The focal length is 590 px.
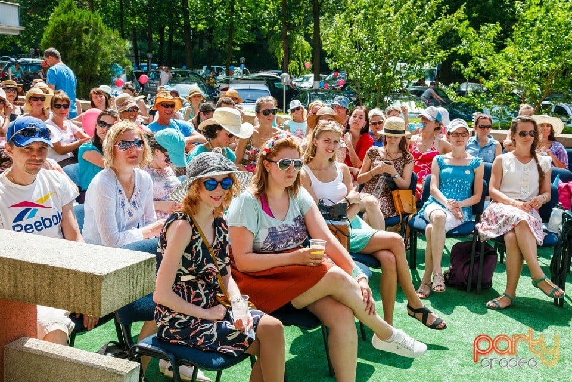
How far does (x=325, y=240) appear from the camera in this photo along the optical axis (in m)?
3.74

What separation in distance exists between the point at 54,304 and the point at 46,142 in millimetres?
1996

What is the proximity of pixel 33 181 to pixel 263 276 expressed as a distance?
1477 mm

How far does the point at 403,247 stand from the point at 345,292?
1.17 m

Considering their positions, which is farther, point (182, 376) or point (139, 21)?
point (139, 21)

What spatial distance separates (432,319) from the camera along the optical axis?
449 cm

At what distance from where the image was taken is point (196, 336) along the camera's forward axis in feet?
9.36

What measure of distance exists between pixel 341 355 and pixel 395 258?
1.29m

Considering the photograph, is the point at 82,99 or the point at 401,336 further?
the point at 82,99

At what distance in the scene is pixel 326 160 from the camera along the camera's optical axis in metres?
4.80

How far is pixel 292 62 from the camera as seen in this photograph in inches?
1219

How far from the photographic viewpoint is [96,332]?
4234mm

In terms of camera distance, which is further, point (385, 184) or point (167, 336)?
point (385, 184)

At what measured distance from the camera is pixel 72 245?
1.89 m

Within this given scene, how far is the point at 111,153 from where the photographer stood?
380 cm

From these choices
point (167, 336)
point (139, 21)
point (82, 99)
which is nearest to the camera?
point (167, 336)

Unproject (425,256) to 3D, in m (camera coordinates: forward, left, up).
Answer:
(5.45, -1.30, -0.61)

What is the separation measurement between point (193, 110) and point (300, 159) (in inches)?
214

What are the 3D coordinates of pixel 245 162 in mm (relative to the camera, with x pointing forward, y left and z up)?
(6129, 427, 296)

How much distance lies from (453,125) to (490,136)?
1822mm

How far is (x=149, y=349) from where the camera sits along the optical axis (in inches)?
110

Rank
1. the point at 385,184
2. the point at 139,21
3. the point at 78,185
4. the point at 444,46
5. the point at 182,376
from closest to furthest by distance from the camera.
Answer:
the point at 182,376 < the point at 78,185 < the point at 385,184 < the point at 444,46 < the point at 139,21

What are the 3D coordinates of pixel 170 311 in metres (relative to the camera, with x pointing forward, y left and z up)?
(2.90, 0.57, -0.60)
